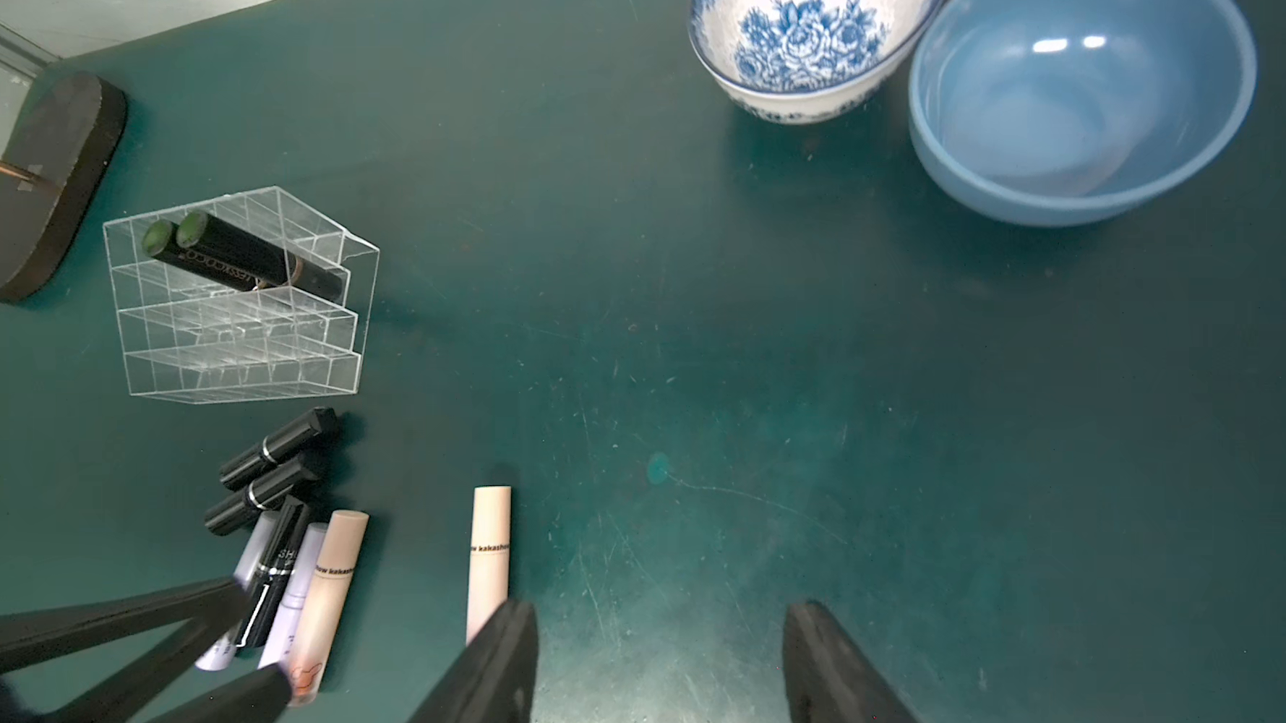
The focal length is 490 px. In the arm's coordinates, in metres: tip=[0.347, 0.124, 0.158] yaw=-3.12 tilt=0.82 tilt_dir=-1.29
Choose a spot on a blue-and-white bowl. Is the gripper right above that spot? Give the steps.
Blue-and-white bowl: at (815, 7)
Spot straight below the gripper: (735, 572)
Error right in the image ≈ 0.061 m
Error up in the image ≈ 0.273 m
Image right, in the arm's axes = (cos(yaw), sin(yaw)) = (cos(-3.12), sin(-3.12)) = (-1.000, -0.022)
Image up, in the arm's axes = (-sin(yaw), cos(yaw)) = (0.022, -1.000)
Move = error right × image right + error up × image up = 0.061 × (-1.000, -0.022) + 0.273 × (0.022, -1.000) = (-0.055, -0.274) m
Goal = tip + move = (0.347, 0.124) + (-0.055, -0.274) = (0.292, -0.150) m
Length of the move = √((-0.055)² + (-0.274)²) = 0.279 m
Lined up (within 0.02 m)? 0.279 ≥ 0.02, so no
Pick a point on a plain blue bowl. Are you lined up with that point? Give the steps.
Plain blue bowl: at (1084, 73)
Spot straight below the gripper: (735, 572)
Error right in the image ≈ 0.180 m
Error up in the image ≈ 0.212 m
Image right, in the arm's axes = (cos(yaw), sin(yaw)) = (cos(-3.12), sin(-3.12)) = (-1.000, -0.022)
Image up, in the arm's axes = (-sin(yaw), cos(yaw)) = (0.022, -1.000)
Move = error right × image right + error up × image up = 0.180 × (-1.000, -0.022) + 0.212 × (0.022, -1.000) = (-0.175, -0.216) m
Goal = tip + move = (0.347, 0.124) + (-0.175, -0.216) = (0.172, -0.092) m
Length of the move = √((-0.175)² + (-0.216)²) = 0.278 m
Lined up (within 0.02 m)? 0.278 ≥ 0.02, so no
